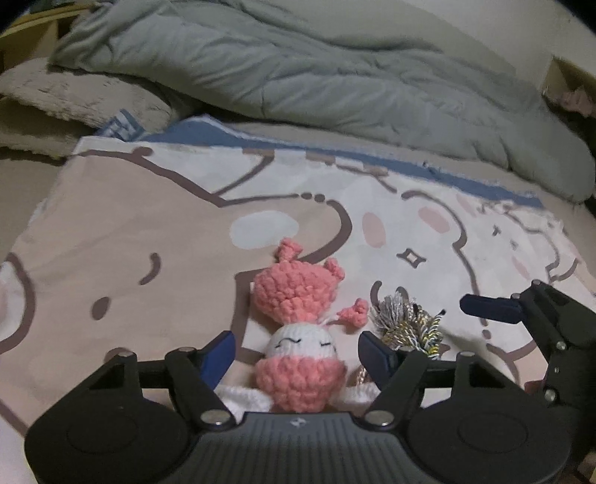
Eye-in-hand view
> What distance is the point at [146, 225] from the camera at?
9.3 in
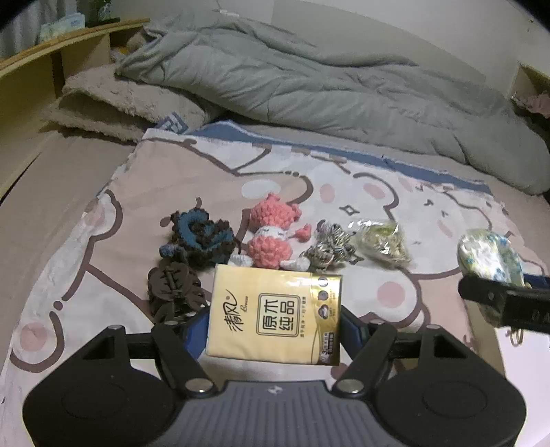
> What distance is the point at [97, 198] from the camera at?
13.1 in
